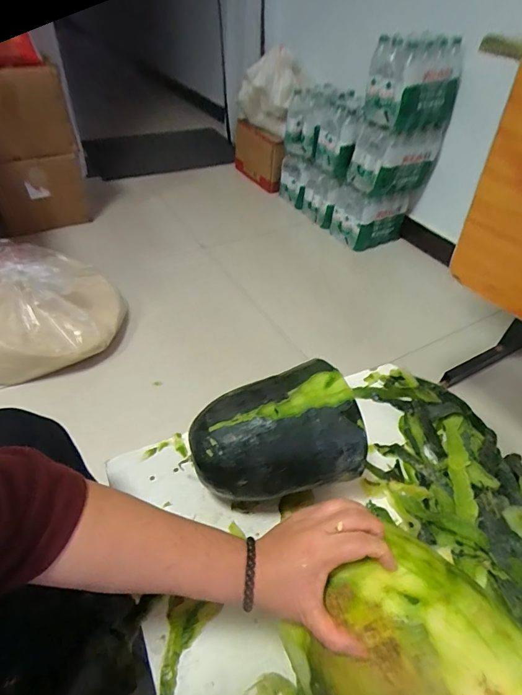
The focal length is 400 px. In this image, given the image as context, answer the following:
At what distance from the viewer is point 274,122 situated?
5.697 ft

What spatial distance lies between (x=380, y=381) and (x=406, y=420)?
0.094 m

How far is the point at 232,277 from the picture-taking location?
62.97 inches

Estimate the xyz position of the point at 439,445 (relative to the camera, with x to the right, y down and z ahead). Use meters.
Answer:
(0.287, 0.158, 0.645)

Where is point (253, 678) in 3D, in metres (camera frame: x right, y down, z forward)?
(-0.008, 0.364, 0.443)

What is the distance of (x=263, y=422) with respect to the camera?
50.8cm

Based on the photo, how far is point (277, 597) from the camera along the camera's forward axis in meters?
0.368

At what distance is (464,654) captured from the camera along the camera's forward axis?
0.328 metres

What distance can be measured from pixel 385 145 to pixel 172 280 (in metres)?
0.878

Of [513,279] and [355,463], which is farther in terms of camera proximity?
[513,279]

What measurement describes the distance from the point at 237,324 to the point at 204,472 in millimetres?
884

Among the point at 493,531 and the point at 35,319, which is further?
the point at 35,319

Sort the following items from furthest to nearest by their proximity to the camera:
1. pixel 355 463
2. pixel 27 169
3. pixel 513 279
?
pixel 27 169 > pixel 513 279 > pixel 355 463

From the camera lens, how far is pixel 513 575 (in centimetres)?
51.4

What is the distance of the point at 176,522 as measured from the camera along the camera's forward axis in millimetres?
378

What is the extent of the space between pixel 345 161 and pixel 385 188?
0.178 metres

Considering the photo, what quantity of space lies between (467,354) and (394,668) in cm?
96.2

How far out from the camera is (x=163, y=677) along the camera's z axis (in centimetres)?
44.1

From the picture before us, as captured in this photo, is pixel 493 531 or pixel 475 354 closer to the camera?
pixel 493 531

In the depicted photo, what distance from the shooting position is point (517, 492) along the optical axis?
0.570 m

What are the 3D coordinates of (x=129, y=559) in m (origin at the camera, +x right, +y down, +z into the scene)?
(-0.113, 0.181, 0.344)

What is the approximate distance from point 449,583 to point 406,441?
0.315 meters

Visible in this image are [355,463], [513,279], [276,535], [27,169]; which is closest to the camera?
[276,535]
